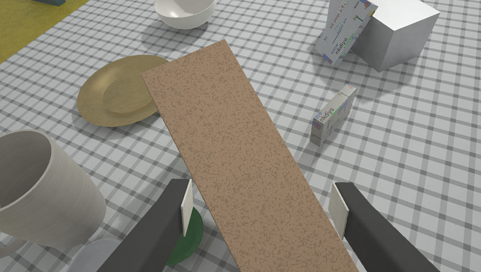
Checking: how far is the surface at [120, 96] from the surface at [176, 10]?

approximately 237 mm

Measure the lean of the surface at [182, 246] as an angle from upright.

approximately 90 deg

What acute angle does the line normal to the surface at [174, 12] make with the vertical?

approximately 37 deg

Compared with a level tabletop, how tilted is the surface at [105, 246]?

approximately 47 deg

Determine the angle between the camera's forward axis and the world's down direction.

approximately 37 deg

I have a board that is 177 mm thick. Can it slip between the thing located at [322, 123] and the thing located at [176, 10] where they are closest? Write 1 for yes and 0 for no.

1

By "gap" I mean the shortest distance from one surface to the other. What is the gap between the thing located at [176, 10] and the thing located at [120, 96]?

approximately 72 mm

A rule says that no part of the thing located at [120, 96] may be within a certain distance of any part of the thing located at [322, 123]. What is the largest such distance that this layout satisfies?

approximately 211 mm

